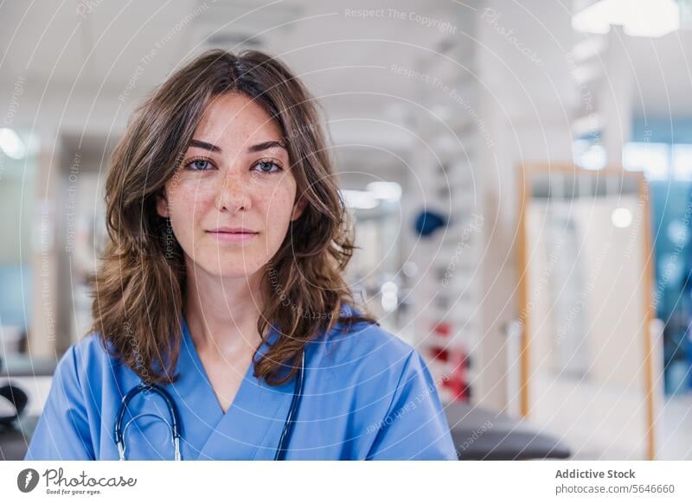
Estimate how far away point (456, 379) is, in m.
1.494
